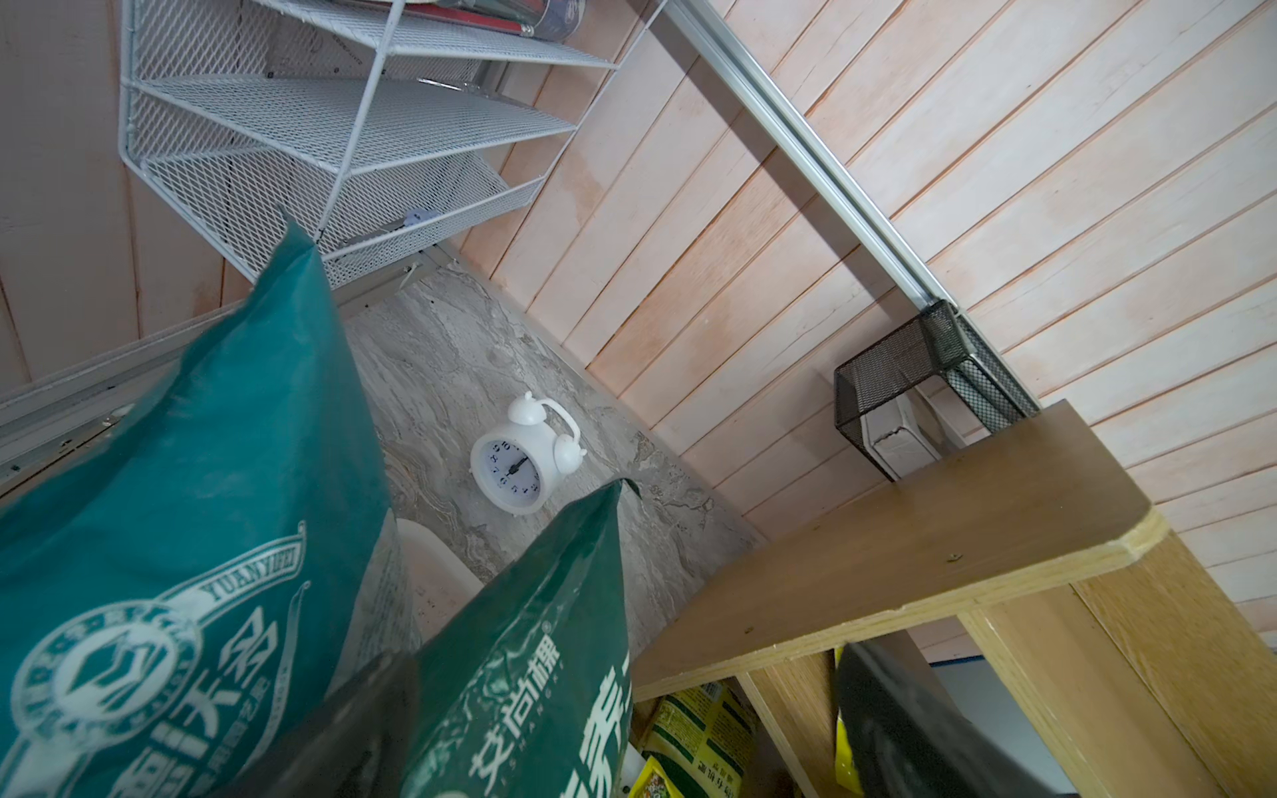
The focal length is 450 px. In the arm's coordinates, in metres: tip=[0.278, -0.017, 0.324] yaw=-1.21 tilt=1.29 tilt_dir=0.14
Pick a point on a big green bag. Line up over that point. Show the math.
Big green bag: pixel (207, 553)
Spot straight below the gripper: (544, 694)
Gap right in the image: about -0.082 m
Gap up in the image: about 0.019 m
Image right, in the arm's axes = (cos(yaw), sin(yaw)) = (cos(-1.21), sin(-1.21)) = (0.353, -0.936)
Image up, in the arm's axes = (-sin(yaw), cos(yaw)) = (0.936, 0.353)
Move = gap right * image right + gap up * image up = -0.082 * (0.353, -0.936) + 0.019 * (0.936, 0.353) = (-0.011, 0.083) m
Target = tip + move = (0.278, -0.017) + (-0.011, 0.083) = (0.267, 0.066) m
Distance to move = sqrt((-0.011)^2 + 0.083^2) = 0.084 m
Lined up already (within 0.02 m)? 0.084 >= 0.02, so no
